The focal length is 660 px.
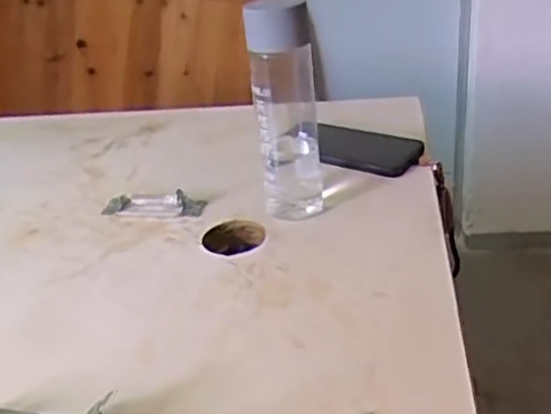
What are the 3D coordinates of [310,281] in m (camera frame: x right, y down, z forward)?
(0.028, 0.060, 0.538)

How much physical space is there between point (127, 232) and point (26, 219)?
0.126 metres

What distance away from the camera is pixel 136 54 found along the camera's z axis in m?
1.514

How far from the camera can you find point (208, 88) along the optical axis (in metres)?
1.479

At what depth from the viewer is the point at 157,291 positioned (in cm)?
55.4

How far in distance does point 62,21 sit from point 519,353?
1260mm

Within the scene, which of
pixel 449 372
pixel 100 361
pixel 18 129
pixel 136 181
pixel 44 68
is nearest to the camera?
pixel 449 372

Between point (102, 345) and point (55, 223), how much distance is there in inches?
8.20

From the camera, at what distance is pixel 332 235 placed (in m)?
0.588

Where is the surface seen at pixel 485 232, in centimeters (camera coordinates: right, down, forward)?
(54.2, 6.5, 169.8)

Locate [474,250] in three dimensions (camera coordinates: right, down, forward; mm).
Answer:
(517, 112, 1712)

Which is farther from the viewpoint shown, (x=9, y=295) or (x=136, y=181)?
(x=136, y=181)

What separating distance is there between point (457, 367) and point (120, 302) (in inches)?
10.82

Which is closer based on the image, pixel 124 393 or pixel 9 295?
pixel 124 393

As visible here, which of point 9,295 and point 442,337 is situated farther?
point 9,295

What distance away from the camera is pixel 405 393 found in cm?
42.2

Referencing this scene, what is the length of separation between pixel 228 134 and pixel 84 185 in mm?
181

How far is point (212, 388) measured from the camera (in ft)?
1.491

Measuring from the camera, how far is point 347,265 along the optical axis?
55.4 centimetres

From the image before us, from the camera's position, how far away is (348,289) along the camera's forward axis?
1.750ft

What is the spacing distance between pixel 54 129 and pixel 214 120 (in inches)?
8.39

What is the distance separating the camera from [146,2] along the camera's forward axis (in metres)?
1.481

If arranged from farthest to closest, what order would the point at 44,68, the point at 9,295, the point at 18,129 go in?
the point at 44,68
the point at 18,129
the point at 9,295
